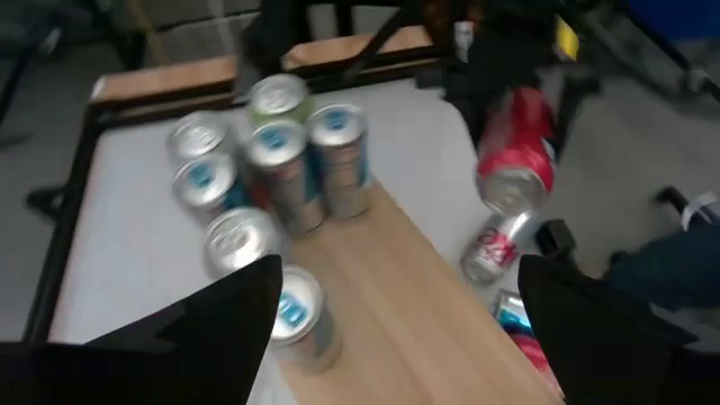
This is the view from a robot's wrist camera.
### The red cola can at (515, 151): which way does the larger silver can at (243, 236) have to move to get there, right or left?
Right.

### In the image, is the red cola can at (515, 151) down or up with respect to the larger silver can at (243, 236)?
Up.

### Is the hand placed to the left of the slim can at (278, 144)? Return a boolean.
False

### For moving the larger silver can at (243, 236) to the slim can at (278, 144), state the direction in the image: up or down.
Up.

